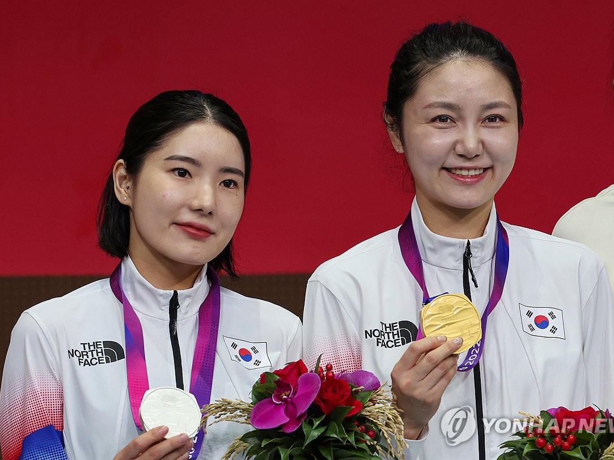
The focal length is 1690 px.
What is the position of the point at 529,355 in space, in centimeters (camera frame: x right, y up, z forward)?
(56, -32, 425)

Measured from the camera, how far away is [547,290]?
4.43 m

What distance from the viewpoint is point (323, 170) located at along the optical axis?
7.36 metres

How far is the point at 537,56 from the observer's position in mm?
7282

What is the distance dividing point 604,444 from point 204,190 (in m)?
1.28

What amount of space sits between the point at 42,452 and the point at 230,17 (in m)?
3.55

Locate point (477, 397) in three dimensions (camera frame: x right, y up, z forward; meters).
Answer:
(0.42, -0.42, 4.19)

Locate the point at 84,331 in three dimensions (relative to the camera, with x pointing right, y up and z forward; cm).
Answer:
(-56, -25, 423)

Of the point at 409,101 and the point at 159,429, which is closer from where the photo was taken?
the point at 159,429

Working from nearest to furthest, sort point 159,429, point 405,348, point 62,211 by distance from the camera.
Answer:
point 159,429, point 405,348, point 62,211

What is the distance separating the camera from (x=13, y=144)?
7.19 metres

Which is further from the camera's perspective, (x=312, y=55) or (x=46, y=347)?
(x=312, y=55)

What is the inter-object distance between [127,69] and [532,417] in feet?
12.9

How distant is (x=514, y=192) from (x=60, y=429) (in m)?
3.67

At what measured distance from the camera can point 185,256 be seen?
14.2ft

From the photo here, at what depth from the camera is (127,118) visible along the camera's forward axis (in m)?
7.27

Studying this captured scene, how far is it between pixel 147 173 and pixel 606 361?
1.28 meters

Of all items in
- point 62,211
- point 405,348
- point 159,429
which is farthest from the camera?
point 62,211

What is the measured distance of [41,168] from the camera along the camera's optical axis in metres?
7.23

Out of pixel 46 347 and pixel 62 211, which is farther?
pixel 62 211

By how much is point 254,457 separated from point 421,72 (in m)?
1.26

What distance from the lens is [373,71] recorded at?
735cm

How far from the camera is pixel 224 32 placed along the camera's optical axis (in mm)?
7212
